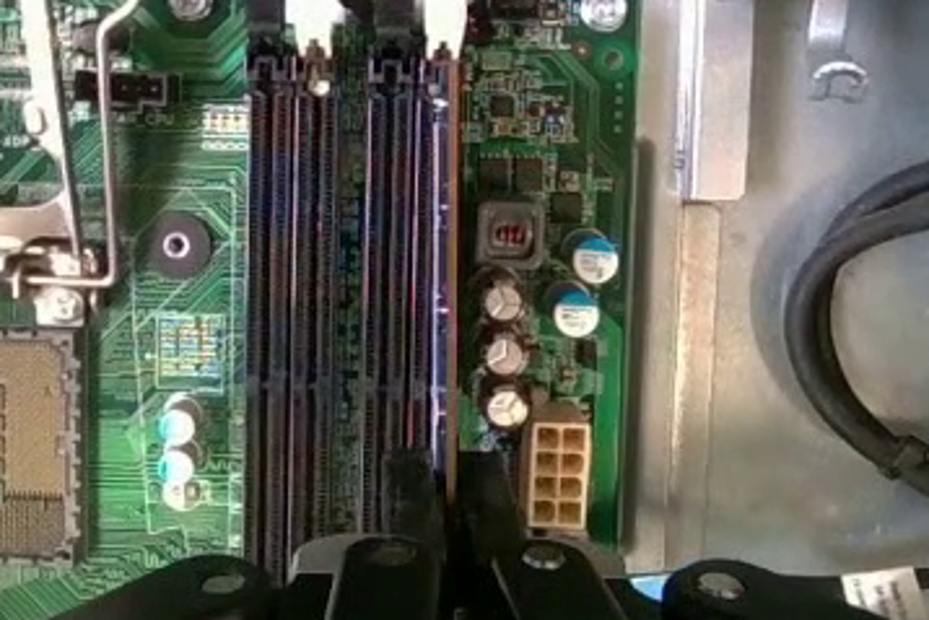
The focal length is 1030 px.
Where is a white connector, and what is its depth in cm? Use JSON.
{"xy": [551, 473], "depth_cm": 17.3}
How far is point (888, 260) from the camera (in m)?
0.197
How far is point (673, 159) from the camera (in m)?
0.189
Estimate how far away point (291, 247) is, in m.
0.177
